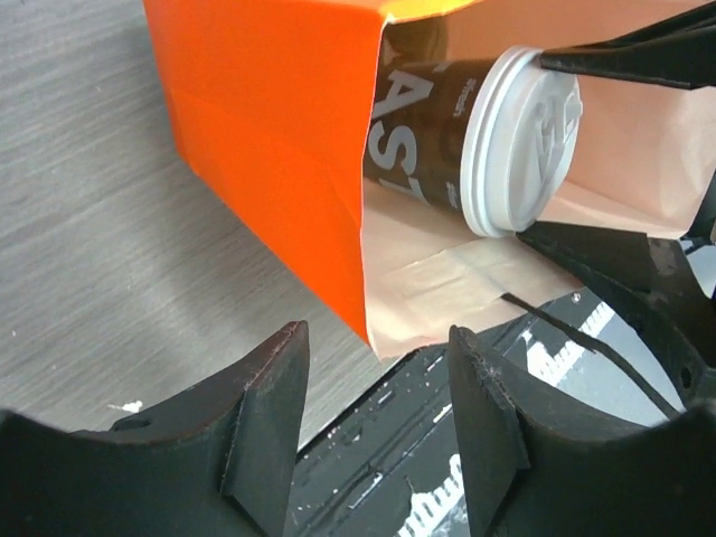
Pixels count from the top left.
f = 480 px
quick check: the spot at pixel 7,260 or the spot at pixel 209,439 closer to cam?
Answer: the spot at pixel 209,439
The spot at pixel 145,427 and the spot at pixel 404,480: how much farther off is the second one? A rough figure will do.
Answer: 331 mm
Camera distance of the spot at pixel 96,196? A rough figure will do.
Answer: 332 mm
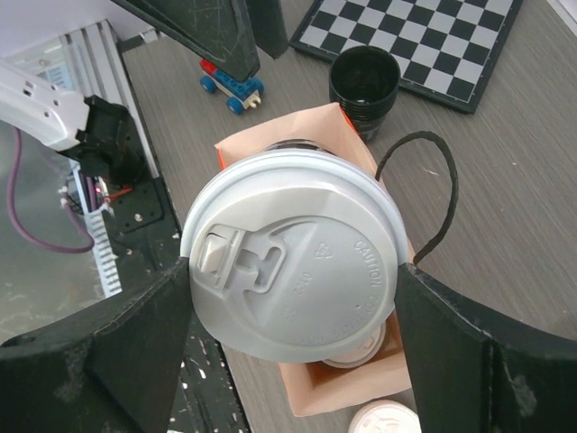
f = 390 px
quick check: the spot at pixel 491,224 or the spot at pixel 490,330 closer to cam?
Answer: the spot at pixel 490,330
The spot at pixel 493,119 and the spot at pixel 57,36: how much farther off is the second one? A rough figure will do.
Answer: 133 mm
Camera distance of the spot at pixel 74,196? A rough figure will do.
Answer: 621 mm
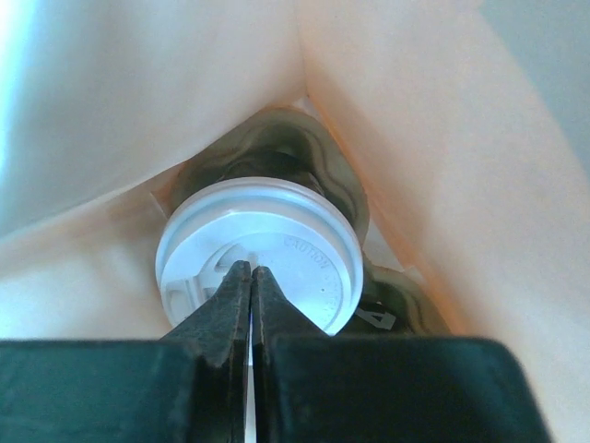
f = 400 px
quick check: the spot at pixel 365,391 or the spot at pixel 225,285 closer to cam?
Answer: the spot at pixel 365,391
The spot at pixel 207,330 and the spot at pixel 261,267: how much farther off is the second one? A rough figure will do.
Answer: 58 mm
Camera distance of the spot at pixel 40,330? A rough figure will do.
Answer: 216 mm
